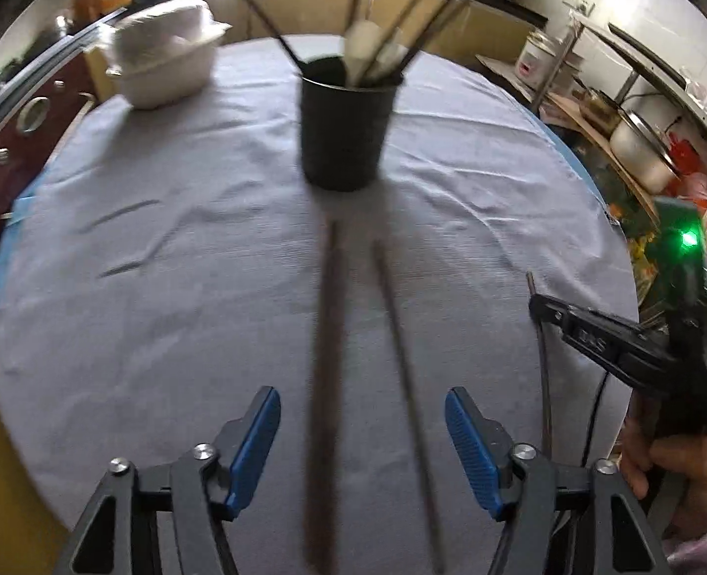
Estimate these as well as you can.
The grey tablecloth at (138,321) is less than 80 mm from camera, true? Answer: nope
is the camera less than 260 mm away from the black holder at (343,127) Answer: yep
Please report the distance between the lens and point (501,404). Answer: 185 mm
What is the depth value of point (375,274)? Answer: 221 mm
distance from camera to point (273,339)? Answer: 190 mm
Depth of point (308,538) from the viewer? Answer: 133 mm
